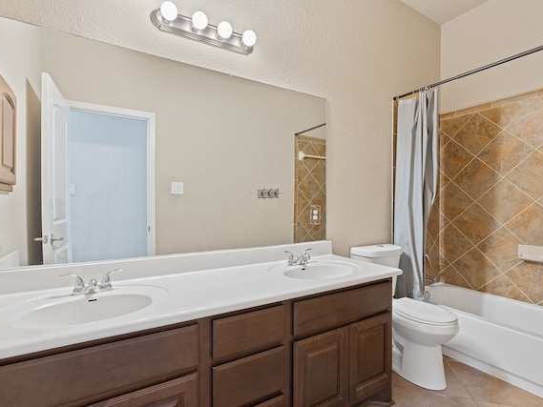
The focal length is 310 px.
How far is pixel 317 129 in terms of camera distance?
2142 millimetres

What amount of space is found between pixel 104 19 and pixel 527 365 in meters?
3.02

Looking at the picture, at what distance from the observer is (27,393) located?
2.63ft

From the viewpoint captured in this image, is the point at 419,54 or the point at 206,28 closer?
the point at 206,28

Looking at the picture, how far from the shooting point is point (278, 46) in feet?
6.35

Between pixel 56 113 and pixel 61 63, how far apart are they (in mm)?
229

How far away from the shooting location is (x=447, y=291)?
9.26 feet

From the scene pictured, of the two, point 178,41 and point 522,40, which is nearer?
point 178,41

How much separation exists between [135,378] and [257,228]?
3.52 ft

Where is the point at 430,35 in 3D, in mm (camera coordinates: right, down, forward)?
(1505, -1586, 2911)

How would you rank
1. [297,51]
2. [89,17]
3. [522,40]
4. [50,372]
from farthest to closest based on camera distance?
[522,40] > [297,51] > [89,17] > [50,372]

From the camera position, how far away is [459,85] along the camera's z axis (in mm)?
2875

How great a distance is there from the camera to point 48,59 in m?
1.32

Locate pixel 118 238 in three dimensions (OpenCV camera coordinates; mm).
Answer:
(-733, 170, 1456)

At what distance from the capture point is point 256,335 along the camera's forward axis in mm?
1206

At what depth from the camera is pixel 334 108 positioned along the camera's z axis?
2.23 metres

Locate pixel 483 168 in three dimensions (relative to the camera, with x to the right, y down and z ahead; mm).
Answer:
(1824, -303, 2659)

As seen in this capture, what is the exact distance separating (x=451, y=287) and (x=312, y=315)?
6.75 feet

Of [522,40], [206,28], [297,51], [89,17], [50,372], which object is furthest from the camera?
[522,40]

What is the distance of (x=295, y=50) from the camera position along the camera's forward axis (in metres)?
2.01

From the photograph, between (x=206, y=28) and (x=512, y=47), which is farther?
(x=512, y=47)

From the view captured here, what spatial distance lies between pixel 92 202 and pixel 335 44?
190cm

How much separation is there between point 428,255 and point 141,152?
263 centimetres
